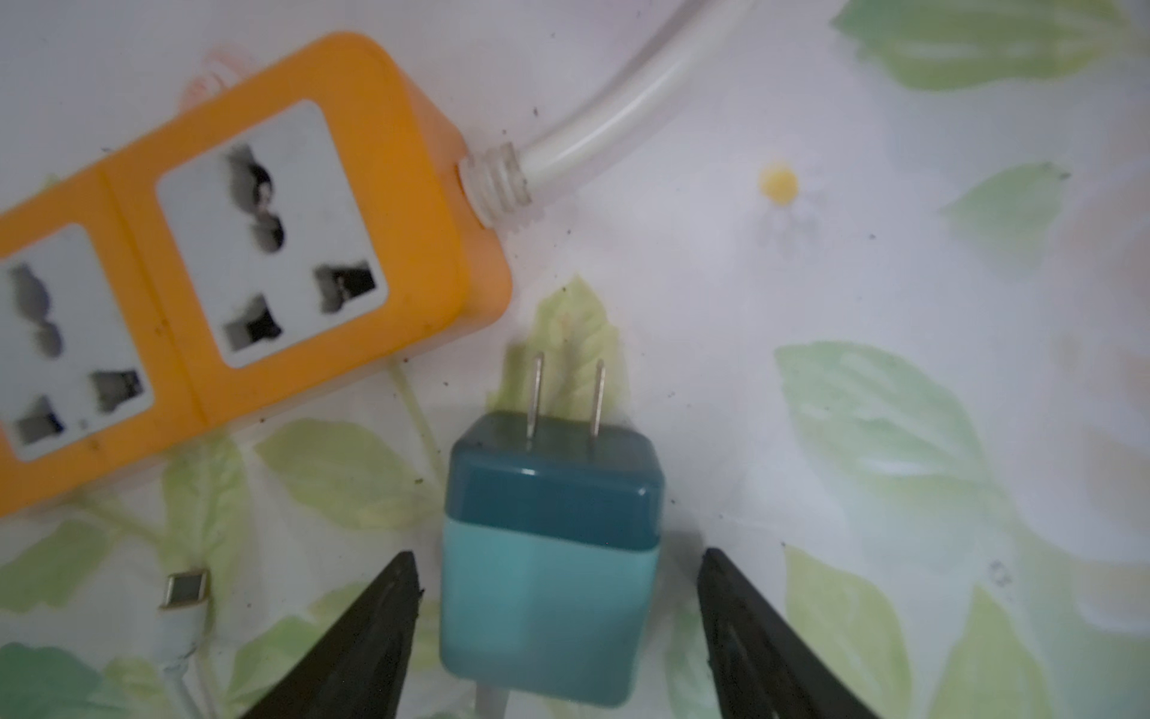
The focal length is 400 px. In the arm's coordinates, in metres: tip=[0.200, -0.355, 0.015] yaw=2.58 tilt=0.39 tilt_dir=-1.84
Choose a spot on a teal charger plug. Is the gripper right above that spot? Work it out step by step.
Teal charger plug: pixel (550, 561)
Where the gripper would land: (564, 575)
Error right in the image ≈ -0.001 m
Error up in the image ≈ 0.013 m
Image right, in the arm's axes = (cos(yaw), sin(yaw)) = (cos(2.58), sin(2.58)) = (-0.846, 0.533)
Image up, in the arm's axes = (-sin(yaw), cos(yaw)) = (-0.533, -0.846)
Move = error right * image right + error up * image up = -0.001 * (-0.846, 0.533) + 0.013 * (-0.533, -0.846) = (-0.006, -0.012) m
New position = tip + move = (0.200, -0.355) + (-0.006, -0.012) = (0.194, -0.367) m
Length of the move = sqrt((-0.006)^2 + (-0.012)^2) = 0.013 m
Lined up (within 0.02 m)? 0.013 < 0.02, so yes
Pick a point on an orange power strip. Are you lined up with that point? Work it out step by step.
Orange power strip: pixel (248, 262)
Where the gripper would land: (564, 575)
Error right in the image ≈ -0.052 m
Error up in the image ≈ 0.066 m
Image right, in the arm's axes = (cos(yaw), sin(yaw)) = (cos(2.58), sin(2.58)) = (-0.846, 0.533)
Image up, in the arm's axes = (-sin(yaw), cos(yaw)) = (-0.533, -0.846)
Move = error right * image right + error up * image up = -0.052 * (-0.846, 0.533) + 0.066 * (-0.533, -0.846) = (0.009, -0.084) m
New position = tip + move = (0.200, -0.355) + (0.009, -0.084) = (0.209, -0.439) m
Length of the move = sqrt(0.009^2 + (-0.084)^2) = 0.084 m
Lined up (within 0.02 m)? 0.084 >= 0.02, so no
